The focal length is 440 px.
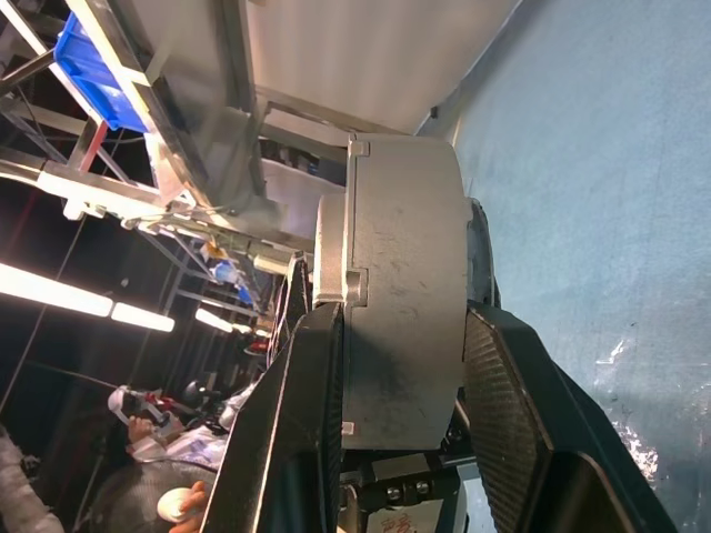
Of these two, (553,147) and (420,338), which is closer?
(420,338)

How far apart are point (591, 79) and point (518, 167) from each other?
15.0 centimetres

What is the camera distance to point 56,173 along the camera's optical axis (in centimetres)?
87.3

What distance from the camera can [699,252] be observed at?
0.274 metres

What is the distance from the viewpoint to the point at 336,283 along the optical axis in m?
0.103

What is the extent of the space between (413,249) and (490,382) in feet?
0.102

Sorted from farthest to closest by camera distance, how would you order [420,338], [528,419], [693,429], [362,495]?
[693,429], [362,495], [420,338], [528,419]

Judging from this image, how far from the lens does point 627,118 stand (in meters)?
0.388

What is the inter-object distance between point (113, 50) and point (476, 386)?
20.64 inches

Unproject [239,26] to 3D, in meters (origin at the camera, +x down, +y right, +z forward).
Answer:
(-0.426, -0.197, 0.771)

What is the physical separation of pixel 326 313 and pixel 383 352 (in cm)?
1.5

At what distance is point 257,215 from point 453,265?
3.041 ft

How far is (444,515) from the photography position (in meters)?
0.161

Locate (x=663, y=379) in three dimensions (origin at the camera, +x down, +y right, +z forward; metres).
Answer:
(0.073, 0.200, 0.275)

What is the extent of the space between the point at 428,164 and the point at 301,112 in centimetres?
101.1

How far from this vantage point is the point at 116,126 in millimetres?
694

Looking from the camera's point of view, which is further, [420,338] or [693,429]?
[693,429]

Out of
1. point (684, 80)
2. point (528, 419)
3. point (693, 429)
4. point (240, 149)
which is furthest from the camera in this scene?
point (240, 149)

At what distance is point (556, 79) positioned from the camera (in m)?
0.552

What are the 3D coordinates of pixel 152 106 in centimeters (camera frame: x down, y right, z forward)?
(-21.4, -26.5, 58.3)

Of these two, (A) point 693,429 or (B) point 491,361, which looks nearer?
(B) point 491,361

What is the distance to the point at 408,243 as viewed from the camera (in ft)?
0.306

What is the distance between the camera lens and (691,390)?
0.834 feet
